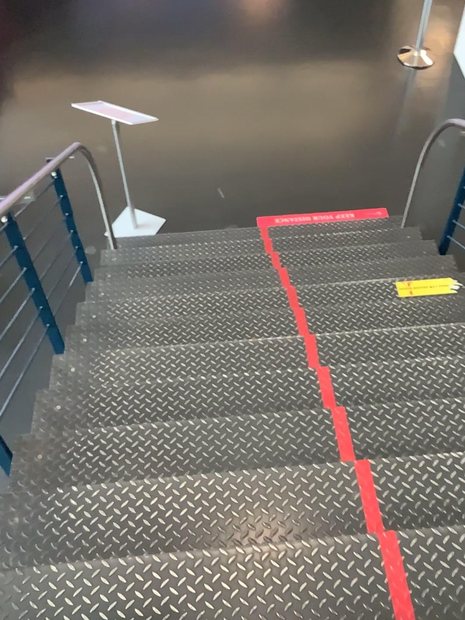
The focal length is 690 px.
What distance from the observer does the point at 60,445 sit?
96.5 inches

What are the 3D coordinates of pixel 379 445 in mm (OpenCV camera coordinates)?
(492, 452, 2300)

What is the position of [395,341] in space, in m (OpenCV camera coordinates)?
(0.73, 0.14, 3.07)

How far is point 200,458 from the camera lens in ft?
7.63

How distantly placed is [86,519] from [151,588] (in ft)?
1.20

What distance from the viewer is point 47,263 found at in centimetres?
445

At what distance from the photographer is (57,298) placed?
3.96 m

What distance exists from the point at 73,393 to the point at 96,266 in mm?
1785

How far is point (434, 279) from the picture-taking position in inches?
149

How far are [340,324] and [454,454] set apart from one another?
44.2 inches

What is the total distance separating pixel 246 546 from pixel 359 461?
513 millimetres

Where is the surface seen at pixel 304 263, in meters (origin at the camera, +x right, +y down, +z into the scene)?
(0.44, -0.29, 4.20)

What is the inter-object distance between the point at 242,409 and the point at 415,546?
929 mm

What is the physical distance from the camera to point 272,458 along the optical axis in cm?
230

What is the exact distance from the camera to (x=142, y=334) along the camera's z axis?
3335mm

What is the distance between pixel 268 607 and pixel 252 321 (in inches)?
72.9

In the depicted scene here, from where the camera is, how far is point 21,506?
6.93ft

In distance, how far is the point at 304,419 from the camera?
8.22 ft
